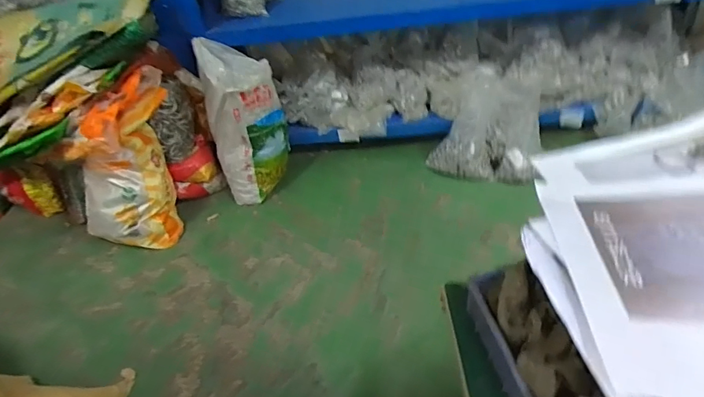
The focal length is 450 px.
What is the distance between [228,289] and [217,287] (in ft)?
0.138

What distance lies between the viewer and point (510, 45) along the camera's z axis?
1741 mm

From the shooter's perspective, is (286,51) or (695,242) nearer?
(695,242)

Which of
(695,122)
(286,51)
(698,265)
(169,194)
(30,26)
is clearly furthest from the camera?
(286,51)

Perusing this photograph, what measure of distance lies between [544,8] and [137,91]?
57.82 inches

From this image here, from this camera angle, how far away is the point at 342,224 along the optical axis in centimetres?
160.3

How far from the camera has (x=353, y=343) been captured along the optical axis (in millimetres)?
1257

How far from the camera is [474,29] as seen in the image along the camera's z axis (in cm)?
174.0

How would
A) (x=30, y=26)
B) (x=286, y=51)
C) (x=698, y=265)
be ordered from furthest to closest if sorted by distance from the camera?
(x=286, y=51) > (x=30, y=26) > (x=698, y=265)

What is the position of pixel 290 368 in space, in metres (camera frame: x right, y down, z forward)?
(-0.168, 0.462, 1.232)

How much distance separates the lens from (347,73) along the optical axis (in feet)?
5.978

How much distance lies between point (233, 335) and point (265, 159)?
0.632m

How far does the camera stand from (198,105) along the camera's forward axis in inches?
70.31

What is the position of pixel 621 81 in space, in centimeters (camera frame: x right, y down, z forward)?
(102.0, -44.2, 171.6)

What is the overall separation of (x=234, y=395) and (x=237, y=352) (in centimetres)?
11.9

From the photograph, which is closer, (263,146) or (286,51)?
(263,146)

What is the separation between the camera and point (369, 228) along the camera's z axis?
1.581 meters

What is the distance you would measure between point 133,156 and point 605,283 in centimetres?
174.7

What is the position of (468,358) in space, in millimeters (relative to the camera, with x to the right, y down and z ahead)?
(105, 144, 408)

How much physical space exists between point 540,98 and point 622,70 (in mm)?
323

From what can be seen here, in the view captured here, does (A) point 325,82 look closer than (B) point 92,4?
No

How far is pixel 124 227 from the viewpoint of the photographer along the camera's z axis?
5.489 feet

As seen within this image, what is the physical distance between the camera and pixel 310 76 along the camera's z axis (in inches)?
74.15
